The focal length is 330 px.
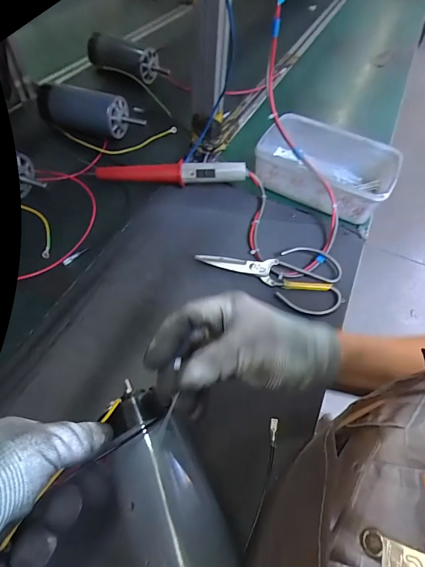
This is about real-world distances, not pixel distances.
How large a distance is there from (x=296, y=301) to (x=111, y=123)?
1.605 feet

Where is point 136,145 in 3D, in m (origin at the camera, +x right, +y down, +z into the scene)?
(-0.152, -0.277, 0.659)

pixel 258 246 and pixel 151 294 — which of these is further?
pixel 258 246

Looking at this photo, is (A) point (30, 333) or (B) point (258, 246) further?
(B) point (258, 246)

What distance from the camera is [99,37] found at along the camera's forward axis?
80.1 cm

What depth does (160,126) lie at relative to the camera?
2.432ft

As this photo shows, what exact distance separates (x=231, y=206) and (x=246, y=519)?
43.4 cm

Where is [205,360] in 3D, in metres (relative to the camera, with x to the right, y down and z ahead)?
(-0.005, 0.058, 0.248)

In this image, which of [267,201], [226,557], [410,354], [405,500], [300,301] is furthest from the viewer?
[267,201]

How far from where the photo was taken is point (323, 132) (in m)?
0.60

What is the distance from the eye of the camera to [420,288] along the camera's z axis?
141.5 centimetres

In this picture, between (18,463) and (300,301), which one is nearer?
(18,463)

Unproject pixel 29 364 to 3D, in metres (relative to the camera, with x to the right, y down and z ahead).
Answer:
(-0.212, 0.093, 0.379)

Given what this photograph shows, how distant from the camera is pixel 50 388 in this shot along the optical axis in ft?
1.20

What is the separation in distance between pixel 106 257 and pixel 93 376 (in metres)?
0.17

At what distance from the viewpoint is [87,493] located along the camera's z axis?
229 mm

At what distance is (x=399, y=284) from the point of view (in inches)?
55.28

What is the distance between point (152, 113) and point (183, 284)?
19.49 inches

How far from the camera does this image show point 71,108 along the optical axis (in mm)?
651

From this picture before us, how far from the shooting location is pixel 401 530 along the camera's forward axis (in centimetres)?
15.1

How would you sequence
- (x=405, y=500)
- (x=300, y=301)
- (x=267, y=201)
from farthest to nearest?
(x=267, y=201) → (x=300, y=301) → (x=405, y=500)

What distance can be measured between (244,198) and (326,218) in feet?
0.46

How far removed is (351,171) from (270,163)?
17.3cm
